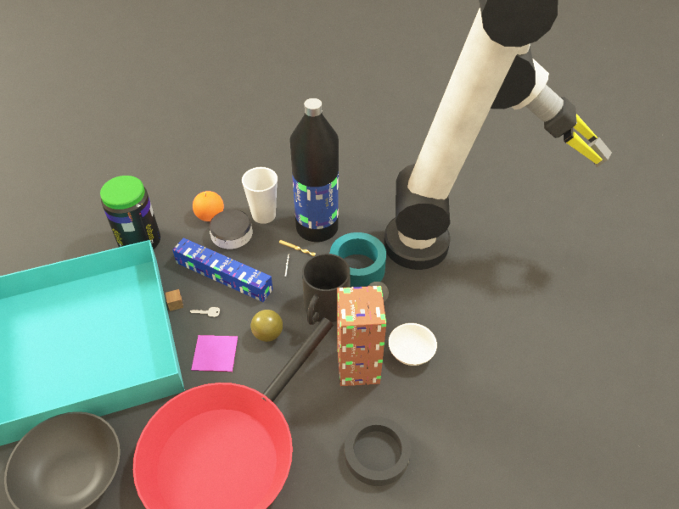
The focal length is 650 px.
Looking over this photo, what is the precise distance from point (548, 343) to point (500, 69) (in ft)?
1.649

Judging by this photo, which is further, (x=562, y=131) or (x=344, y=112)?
(x=344, y=112)

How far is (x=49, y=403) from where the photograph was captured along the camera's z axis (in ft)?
3.564

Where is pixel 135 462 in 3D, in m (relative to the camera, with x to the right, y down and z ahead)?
(-0.308, 0.314, 0.978)

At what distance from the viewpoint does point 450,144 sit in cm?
106.4

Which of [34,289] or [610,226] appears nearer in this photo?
[34,289]

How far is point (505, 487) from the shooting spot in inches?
39.41

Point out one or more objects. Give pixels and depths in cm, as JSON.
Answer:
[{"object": "cup", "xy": [261, 198], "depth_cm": 128.9}, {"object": "pan", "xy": [219, 444], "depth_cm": 103.9}, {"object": "block", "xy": [600, 150], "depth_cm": 108.1}, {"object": "ball", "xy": [266, 325], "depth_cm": 113.0}]

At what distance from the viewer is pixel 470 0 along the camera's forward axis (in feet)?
6.386

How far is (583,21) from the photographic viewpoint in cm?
187.2

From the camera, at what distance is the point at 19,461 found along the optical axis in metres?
0.994

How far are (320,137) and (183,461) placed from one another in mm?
583

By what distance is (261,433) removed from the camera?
1052mm

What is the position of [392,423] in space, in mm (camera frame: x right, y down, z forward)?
(85, 272, 1042)

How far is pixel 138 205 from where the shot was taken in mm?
1208

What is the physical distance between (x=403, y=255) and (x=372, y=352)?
280 mm

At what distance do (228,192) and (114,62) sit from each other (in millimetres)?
612

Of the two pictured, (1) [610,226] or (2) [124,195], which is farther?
(1) [610,226]
